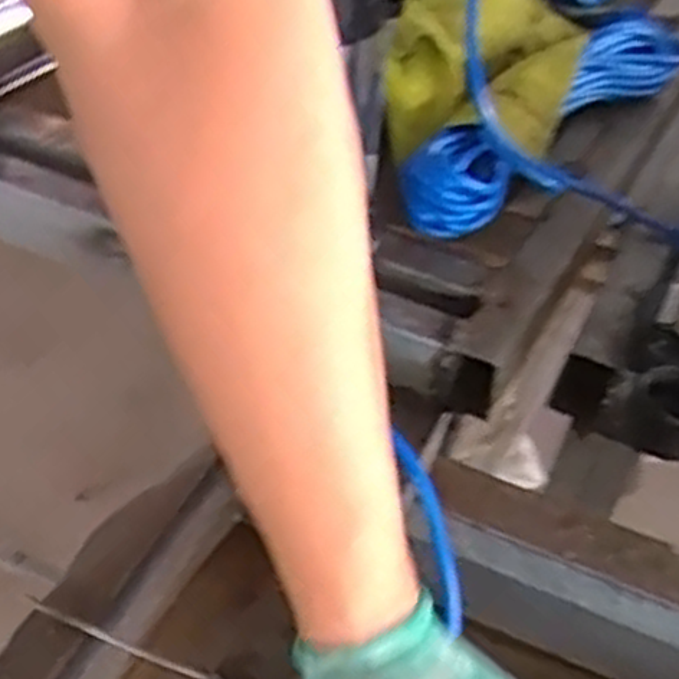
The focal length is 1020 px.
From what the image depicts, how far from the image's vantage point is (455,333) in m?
0.712

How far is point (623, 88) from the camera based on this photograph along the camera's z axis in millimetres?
988

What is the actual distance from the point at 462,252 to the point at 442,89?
0.526 ft

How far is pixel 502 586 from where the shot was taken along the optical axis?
2.048 ft

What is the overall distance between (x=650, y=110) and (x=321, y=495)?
755mm

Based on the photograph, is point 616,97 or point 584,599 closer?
point 584,599

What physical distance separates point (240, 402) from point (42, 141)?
585 millimetres

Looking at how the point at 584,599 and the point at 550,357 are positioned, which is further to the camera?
the point at 550,357

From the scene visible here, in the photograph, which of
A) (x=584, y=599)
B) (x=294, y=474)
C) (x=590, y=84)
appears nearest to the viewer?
(x=294, y=474)

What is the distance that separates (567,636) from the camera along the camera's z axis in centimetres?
62.2

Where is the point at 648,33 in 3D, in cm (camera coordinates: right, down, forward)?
(27.9, -27.2, 101.3)

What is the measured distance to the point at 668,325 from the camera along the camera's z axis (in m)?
0.688

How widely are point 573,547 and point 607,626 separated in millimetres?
52

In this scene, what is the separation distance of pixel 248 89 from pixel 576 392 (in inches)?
18.84

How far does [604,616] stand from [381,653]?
268 mm

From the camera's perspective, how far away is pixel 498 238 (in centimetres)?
82.5

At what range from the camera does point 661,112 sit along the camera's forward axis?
1.026 meters

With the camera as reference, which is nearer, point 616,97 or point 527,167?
point 527,167

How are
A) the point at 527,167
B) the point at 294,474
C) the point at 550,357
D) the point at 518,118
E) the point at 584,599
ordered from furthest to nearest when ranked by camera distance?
the point at 550,357, the point at 518,118, the point at 527,167, the point at 584,599, the point at 294,474

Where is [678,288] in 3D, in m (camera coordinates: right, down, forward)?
(0.210, -0.028, 0.667)

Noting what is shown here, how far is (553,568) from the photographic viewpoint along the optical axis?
0.586 meters

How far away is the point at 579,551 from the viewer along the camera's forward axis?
60.1cm

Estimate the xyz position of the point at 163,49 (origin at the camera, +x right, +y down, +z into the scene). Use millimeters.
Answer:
(-55, -88, 329)
